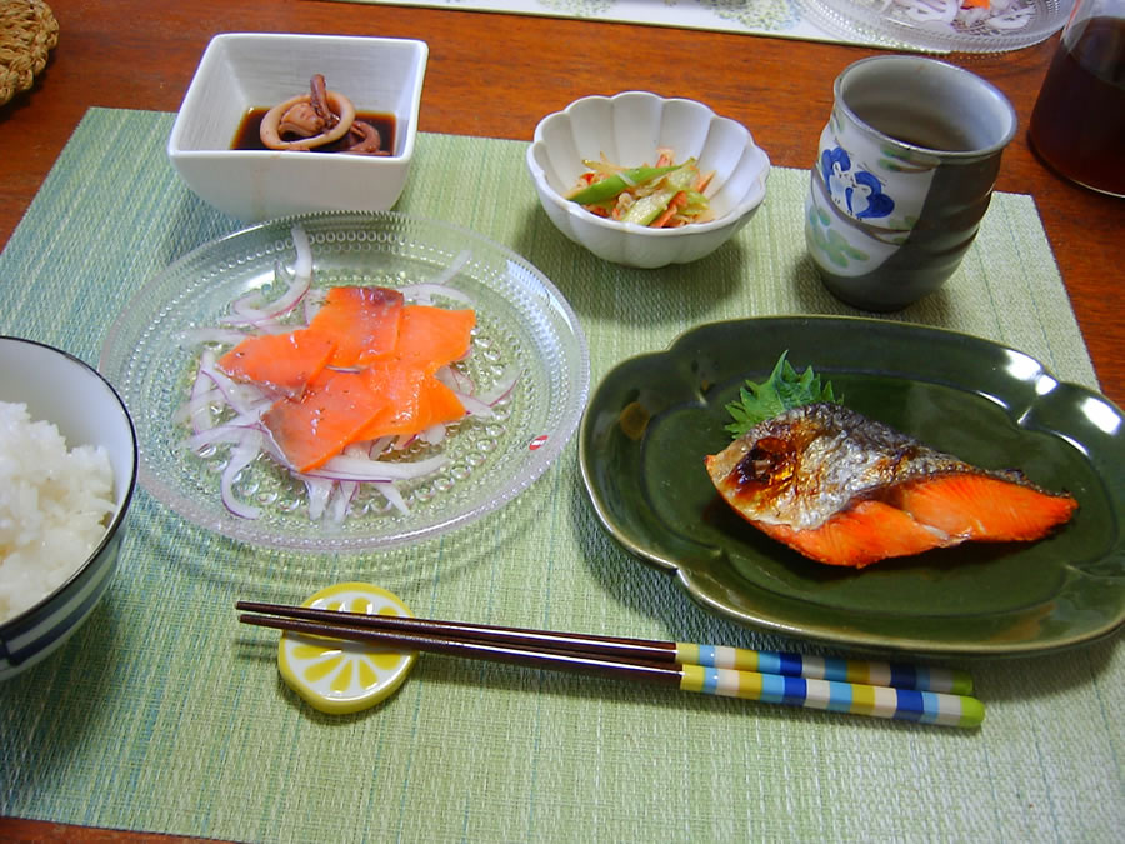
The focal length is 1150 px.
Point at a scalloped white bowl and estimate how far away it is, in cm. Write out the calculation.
Pixel: (638, 146)
Opposite edges: (528, 156), (765, 186)
Span in pixels = √((765 - 528)² + (186 - 156)²) = 239 px
True span ≈ 9.7 cm
Depth = focal length · true span / span in pixels = 1150 · 9.7 / 239 = 46.7 cm
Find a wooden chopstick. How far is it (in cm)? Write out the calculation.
Pixel: (616, 662)
Opposite edges: (236, 607), (981, 712)
Span in pixels = √((981 - 236)² + (712 - 607)²) = 752 px
True span ≈ 21.8 cm
Depth = focal length · true span / span in pixels = 1150 · 21.8 / 752 = 33.3 cm
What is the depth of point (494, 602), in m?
0.356
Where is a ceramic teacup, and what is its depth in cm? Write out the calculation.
Pixel: (903, 178)
Opposite edges: (855, 305), (945, 63)
Span in pixels = √((945 - 855)² + (305 - 63)²) = 258 px
True span ≈ 9.2 cm
Depth = focal length · true span / span in pixels = 1150 · 9.2 / 258 = 41.0 cm
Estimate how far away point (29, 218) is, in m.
0.458
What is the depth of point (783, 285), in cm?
45.3
